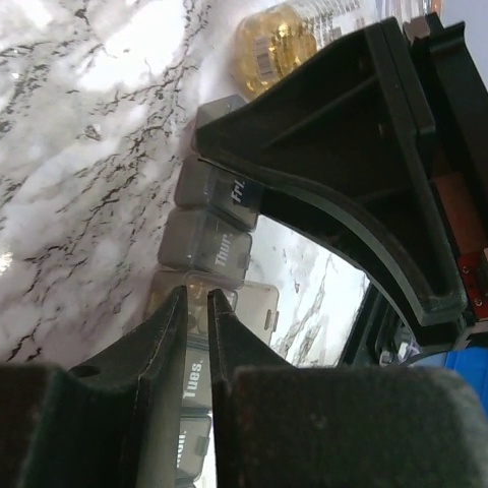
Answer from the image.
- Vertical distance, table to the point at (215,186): 2.3 centimeters
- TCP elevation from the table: 3.5 centimeters
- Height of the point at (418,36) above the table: 10.2 centimeters
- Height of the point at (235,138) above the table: 3.6 centimeters
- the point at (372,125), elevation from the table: 8.8 centimeters
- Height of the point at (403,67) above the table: 10.0 centimeters
